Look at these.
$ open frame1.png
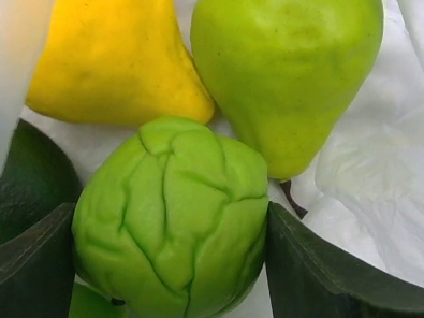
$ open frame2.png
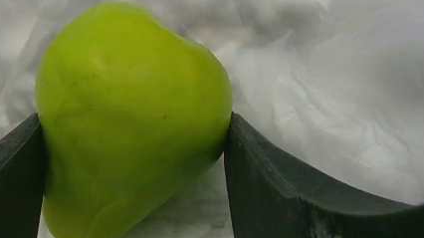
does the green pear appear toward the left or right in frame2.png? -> left
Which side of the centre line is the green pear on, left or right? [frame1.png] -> right
